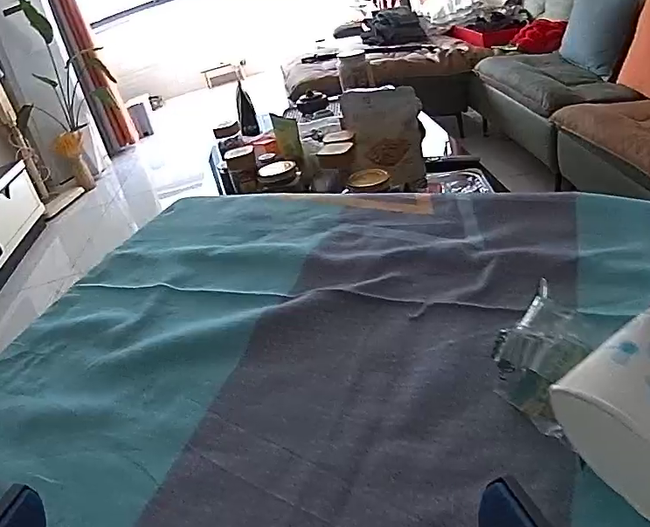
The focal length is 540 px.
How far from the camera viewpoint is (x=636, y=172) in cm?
118.9

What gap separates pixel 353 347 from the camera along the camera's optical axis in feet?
0.887

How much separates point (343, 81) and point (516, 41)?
107.8cm

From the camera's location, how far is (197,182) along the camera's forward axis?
279.3 cm

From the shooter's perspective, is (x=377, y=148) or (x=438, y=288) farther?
(x=377, y=148)

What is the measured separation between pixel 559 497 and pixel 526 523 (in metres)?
0.112

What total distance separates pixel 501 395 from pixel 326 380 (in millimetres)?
83

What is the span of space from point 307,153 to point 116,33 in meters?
4.417

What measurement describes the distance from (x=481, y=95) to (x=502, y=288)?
2139mm

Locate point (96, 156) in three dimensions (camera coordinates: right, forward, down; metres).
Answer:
(-1.514, 3.351, -0.763)

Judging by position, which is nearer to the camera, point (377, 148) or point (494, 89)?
point (377, 148)

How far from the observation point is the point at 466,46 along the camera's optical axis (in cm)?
241.0

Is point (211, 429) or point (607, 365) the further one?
point (211, 429)

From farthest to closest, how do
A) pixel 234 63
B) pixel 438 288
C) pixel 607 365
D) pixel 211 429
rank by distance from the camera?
1. pixel 234 63
2. pixel 438 288
3. pixel 211 429
4. pixel 607 365

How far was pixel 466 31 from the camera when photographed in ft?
8.278

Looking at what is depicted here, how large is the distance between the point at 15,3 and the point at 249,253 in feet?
11.412

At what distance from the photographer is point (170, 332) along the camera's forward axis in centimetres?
30.4

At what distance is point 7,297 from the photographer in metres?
2.140

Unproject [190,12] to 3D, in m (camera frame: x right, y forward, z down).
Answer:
(-1.212, 4.695, -2.479)

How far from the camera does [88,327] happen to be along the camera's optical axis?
0.330m

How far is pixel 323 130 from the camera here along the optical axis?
4.466 ft

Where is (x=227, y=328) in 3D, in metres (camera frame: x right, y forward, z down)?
(-0.055, 0.297, 0.036)

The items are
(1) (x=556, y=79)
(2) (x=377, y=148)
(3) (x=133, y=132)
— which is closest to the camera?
(2) (x=377, y=148)
